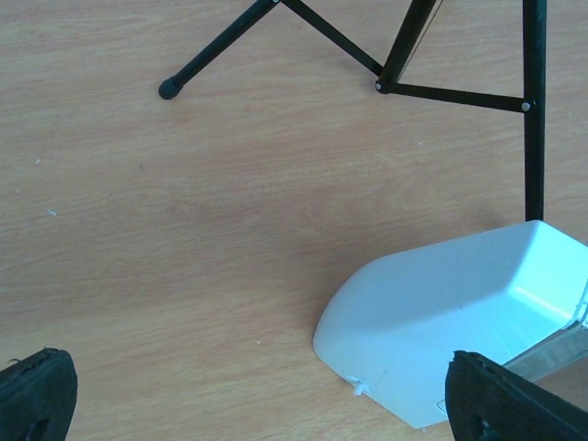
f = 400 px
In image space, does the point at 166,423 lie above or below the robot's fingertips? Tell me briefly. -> In the 2D image, the point at 166,423 is below the robot's fingertips.
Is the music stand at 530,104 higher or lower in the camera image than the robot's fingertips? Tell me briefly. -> The music stand at 530,104 is higher in the camera image.
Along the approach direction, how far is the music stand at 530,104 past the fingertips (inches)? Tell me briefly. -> Still 9.0 inches.
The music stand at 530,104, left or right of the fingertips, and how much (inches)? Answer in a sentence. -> That's 7.5 inches to the right.
